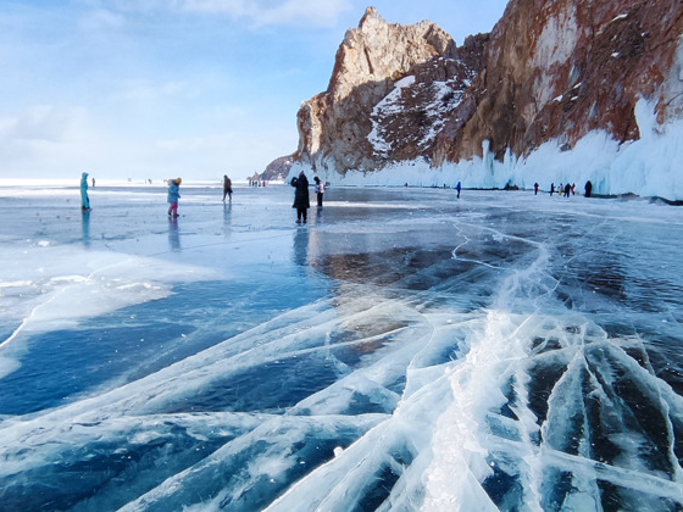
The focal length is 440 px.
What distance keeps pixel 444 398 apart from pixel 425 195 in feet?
124

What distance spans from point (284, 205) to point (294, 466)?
72.7 feet

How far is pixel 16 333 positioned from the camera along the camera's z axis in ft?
11.7

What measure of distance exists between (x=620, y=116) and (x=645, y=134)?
14.6 feet

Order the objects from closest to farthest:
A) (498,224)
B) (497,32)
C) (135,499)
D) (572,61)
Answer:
(135,499)
(498,224)
(572,61)
(497,32)

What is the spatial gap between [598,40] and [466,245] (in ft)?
118

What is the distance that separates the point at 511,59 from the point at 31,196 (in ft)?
163

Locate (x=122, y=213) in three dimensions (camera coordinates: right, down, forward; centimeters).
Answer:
(-809, -156, 1665)

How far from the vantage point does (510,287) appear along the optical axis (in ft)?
17.1

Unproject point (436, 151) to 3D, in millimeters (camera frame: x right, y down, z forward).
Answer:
(15967, -17556, 74431)

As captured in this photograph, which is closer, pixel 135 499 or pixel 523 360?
pixel 135 499

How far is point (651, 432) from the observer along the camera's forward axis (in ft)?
7.15

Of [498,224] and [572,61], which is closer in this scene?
[498,224]

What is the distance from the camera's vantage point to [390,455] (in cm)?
201

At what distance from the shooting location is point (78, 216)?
1529 centimetres

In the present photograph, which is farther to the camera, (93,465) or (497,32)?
(497,32)

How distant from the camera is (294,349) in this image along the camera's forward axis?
332 cm

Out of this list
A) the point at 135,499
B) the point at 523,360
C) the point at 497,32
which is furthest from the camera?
the point at 497,32

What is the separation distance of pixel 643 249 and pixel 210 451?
918 cm

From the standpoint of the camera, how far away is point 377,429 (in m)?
2.21

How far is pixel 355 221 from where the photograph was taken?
46.1ft

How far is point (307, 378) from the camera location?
111 inches

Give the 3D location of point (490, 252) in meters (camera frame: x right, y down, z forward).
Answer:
(2.67, -0.05, 7.86)
